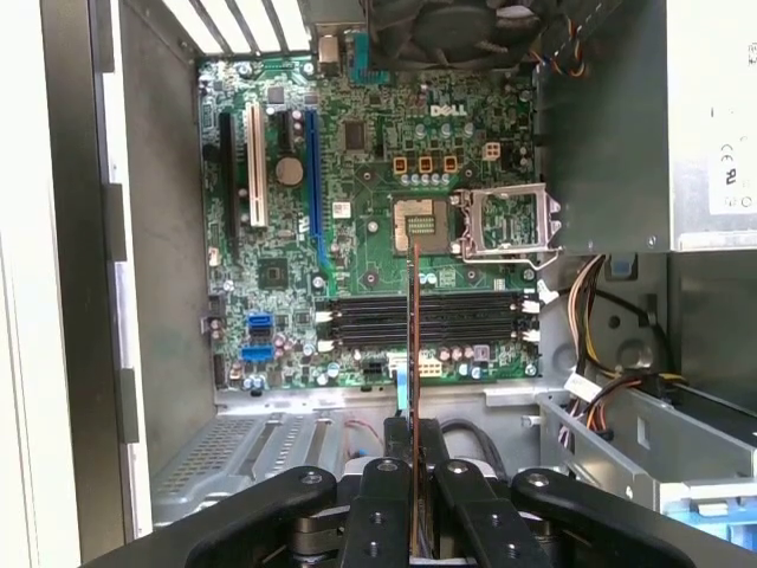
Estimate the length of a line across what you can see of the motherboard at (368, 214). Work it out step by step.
Real size: about 24.4 cm
Edges: (364, 38), (372, 387)
Apparent size = sqrt((372 - 364)^2 + (387 - 38)^2) = 349 px
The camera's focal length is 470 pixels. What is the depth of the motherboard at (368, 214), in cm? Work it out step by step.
Distance = focal length * real size / apparent size = 470 * 24.4 / 349 = 32.9 cm
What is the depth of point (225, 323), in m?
0.346
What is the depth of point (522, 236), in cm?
34.7
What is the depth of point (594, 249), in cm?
27.9
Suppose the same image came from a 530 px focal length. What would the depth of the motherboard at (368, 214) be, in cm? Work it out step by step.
Distance = focal length * real size / apparent size = 530 * 24.4 / 349 = 37.1 cm
